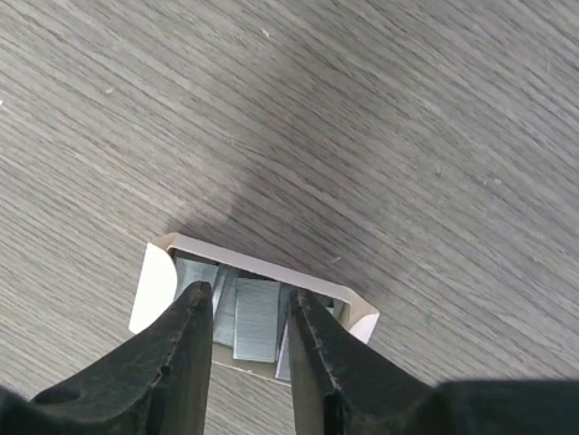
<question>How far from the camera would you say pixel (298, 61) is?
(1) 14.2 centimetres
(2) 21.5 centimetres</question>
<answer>(1) 14.2 centimetres</answer>
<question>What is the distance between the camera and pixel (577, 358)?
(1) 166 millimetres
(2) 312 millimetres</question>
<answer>(1) 166 millimetres</answer>
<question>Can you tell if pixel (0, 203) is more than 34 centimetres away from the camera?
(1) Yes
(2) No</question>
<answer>(2) No</answer>
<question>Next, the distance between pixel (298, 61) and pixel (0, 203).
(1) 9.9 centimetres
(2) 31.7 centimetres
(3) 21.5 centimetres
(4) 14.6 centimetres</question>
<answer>(1) 9.9 centimetres</answer>
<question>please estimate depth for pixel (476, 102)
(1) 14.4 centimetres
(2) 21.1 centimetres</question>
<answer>(1) 14.4 centimetres</answer>
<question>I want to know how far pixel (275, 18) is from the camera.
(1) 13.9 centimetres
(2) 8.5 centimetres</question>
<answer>(1) 13.9 centimetres</answer>
